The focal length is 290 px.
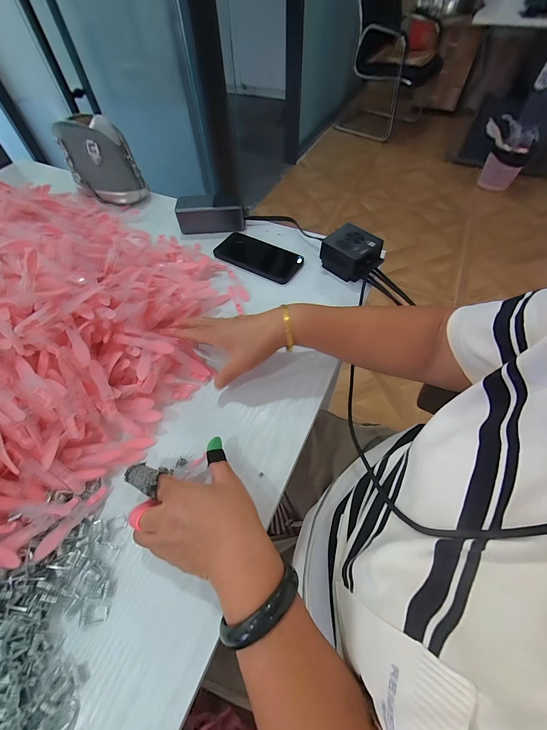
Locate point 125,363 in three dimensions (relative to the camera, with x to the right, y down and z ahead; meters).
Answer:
(-0.180, -0.002, 0.354)

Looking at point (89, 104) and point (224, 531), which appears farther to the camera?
point (89, 104)

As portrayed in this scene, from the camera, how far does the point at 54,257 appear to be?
382mm

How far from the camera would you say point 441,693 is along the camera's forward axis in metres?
0.143

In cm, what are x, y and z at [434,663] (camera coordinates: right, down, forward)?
(8.5, 15.7, 15.3)

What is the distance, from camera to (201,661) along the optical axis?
0.810 ft

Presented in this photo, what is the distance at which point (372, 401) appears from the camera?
1153mm

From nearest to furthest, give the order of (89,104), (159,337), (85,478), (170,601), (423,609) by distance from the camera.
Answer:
(423,609) < (170,601) < (85,478) < (159,337) < (89,104)

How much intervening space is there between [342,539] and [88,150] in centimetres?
79.9

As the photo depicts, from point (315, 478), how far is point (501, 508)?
31.3 cm

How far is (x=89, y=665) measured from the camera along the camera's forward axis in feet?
0.814

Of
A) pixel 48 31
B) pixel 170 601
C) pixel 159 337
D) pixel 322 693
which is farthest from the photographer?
pixel 48 31

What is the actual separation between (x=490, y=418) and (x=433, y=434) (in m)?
0.052

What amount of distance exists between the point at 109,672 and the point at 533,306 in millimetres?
465

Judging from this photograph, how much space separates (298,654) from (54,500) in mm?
268

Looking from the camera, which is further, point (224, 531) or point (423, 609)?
point (224, 531)

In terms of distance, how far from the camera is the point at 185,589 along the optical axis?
0.273 metres

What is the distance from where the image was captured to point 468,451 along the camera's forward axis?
0.225m

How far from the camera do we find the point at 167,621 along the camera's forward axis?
0.262m

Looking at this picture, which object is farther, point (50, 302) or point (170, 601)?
point (50, 302)

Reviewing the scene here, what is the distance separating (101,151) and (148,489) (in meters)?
0.659

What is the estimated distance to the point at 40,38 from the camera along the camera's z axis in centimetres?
127.3

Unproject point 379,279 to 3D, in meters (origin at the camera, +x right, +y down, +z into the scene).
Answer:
(0.178, -0.143, 0.488)
